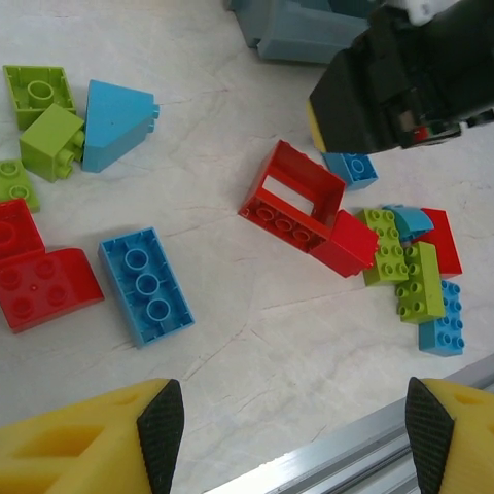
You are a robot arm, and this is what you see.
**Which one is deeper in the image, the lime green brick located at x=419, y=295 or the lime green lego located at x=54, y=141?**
The lime green brick.

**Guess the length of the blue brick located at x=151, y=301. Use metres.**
0.062 metres.

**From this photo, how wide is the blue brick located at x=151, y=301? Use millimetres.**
33 millimetres.

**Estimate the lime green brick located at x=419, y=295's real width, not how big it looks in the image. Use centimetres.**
3.4 centimetres.

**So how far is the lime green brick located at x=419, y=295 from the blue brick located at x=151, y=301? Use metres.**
0.209 metres.

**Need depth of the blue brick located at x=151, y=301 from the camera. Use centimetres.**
22.8 centimetres.

